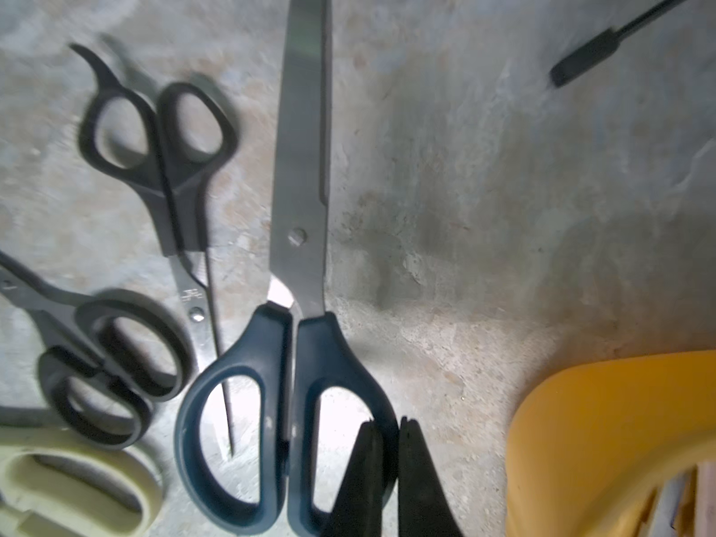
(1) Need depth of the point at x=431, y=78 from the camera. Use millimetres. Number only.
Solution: 118
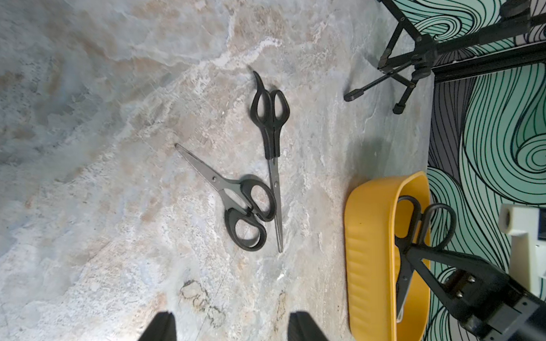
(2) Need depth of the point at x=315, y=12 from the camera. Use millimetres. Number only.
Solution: 313
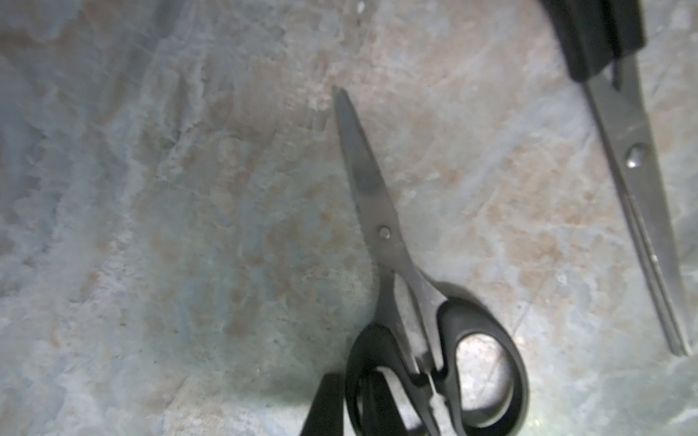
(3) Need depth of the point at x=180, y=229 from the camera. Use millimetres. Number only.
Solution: 88
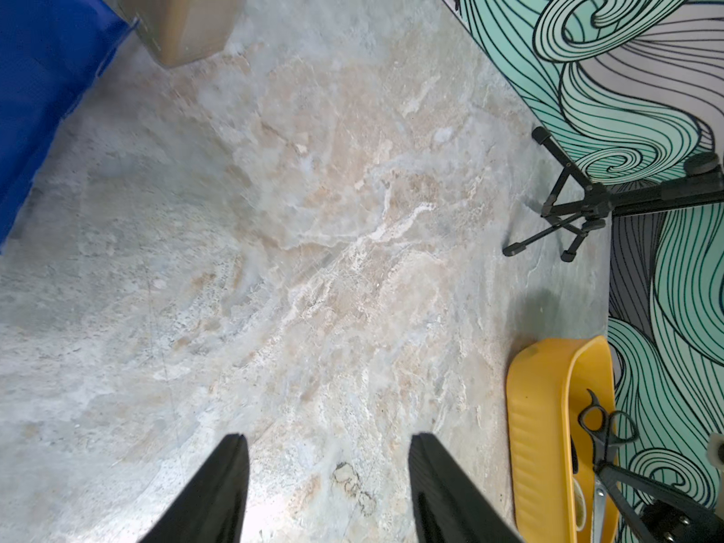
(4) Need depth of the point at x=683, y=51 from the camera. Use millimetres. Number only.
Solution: 417
